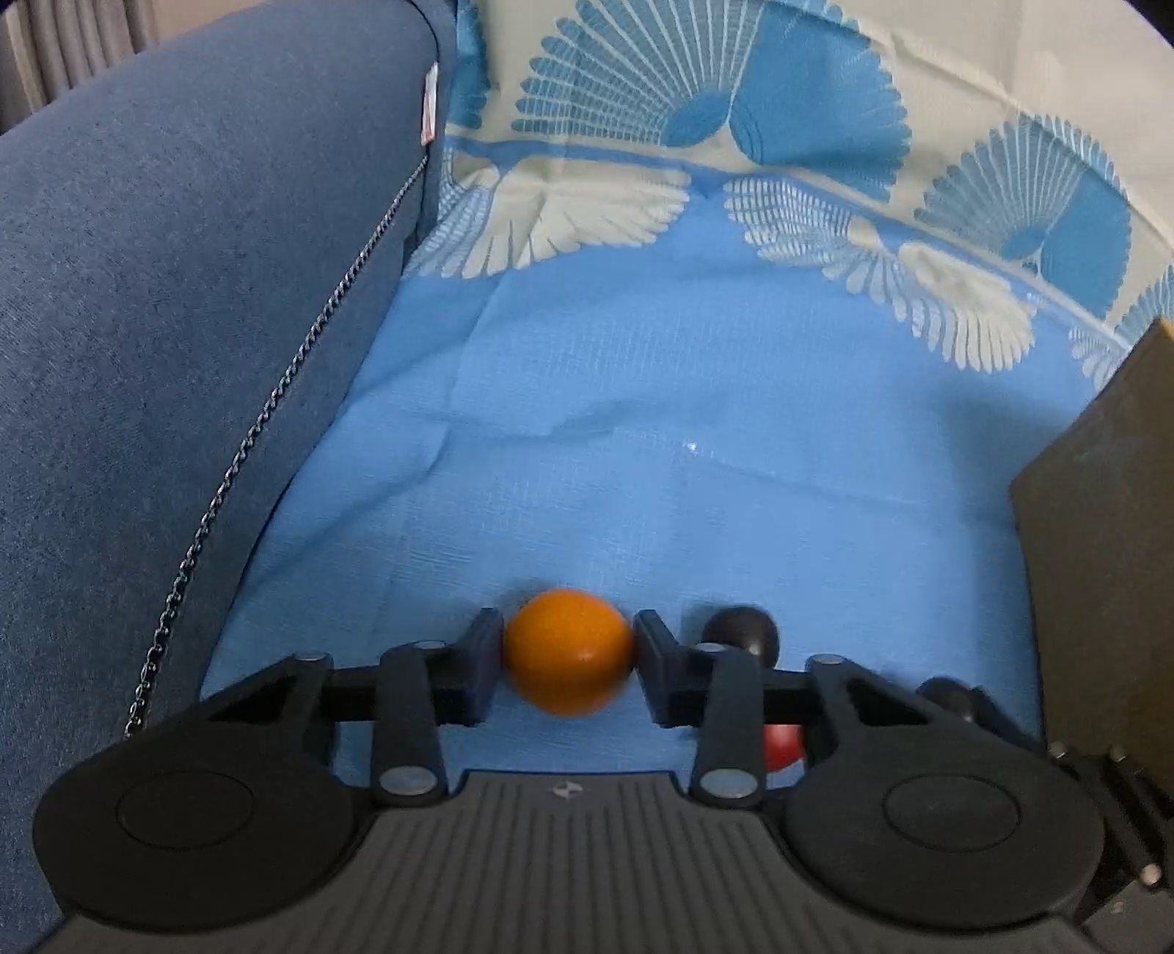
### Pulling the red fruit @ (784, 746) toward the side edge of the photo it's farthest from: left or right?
left

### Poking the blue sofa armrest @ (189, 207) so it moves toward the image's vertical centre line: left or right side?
left

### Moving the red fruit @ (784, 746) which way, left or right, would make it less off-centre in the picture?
left

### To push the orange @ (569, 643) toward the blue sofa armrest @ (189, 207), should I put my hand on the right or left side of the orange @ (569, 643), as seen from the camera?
right

